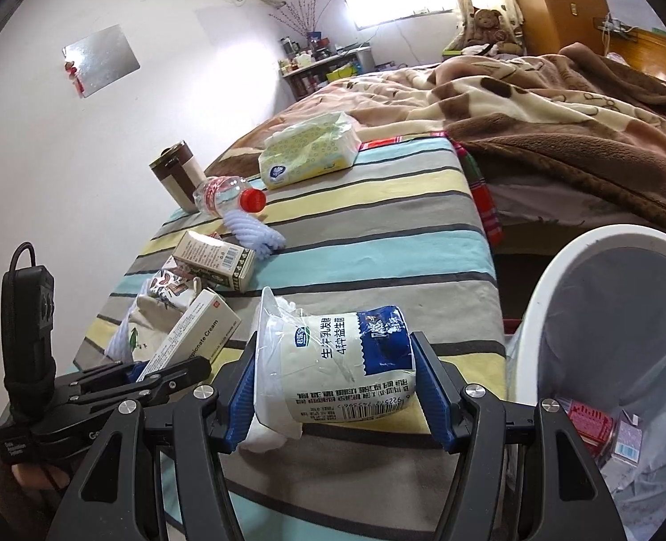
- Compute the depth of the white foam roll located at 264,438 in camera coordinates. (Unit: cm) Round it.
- The camera is 12 cm from the white foam roll located at 264,438.
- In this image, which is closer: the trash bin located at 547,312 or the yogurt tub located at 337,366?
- The yogurt tub is the nearer one.
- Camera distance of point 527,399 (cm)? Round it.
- I'd say 9 cm.
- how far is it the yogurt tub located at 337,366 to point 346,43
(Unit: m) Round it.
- The distance is about 2.81 m.
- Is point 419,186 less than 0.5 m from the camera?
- Yes.
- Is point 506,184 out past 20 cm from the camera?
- Yes.
